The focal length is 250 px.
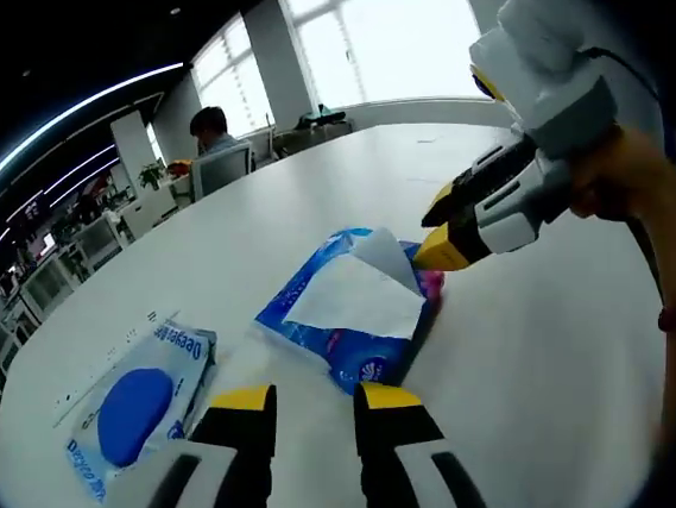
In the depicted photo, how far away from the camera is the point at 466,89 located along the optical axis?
1.347 meters

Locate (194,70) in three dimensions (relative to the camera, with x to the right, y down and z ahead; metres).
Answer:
(-2.575, -3.477, 3.172)

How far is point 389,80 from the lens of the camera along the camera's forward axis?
5.711 ft

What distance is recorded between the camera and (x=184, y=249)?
444 millimetres

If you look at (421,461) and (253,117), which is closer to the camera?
(421,461)

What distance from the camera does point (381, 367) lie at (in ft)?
0.435

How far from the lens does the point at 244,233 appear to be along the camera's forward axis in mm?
427

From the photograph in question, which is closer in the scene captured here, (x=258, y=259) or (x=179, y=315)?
(x=179, y=315)

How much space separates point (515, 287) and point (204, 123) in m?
1.675

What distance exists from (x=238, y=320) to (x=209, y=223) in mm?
392

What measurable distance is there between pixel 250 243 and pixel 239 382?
0.250m

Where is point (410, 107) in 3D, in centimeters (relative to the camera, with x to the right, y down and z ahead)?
(59.4, -117.4, 171.8)

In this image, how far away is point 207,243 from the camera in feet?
1.434

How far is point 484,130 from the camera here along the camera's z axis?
982 mm

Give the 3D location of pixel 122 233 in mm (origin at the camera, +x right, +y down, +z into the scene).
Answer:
(-2301, -258, 1973)

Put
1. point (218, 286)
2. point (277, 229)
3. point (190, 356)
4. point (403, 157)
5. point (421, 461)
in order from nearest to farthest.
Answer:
point (421, 461)
point (190, 356)
point (218, 286)
point (277, 229)
point (403, 157)

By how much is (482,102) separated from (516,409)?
1.861 meters

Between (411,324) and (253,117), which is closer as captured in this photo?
(411,324)

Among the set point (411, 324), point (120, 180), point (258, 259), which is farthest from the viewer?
point (120, 180)

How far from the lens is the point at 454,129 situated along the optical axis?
1.043m

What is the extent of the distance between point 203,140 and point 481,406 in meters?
1.700

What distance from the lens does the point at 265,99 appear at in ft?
9.220

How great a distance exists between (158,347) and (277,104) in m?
3.204
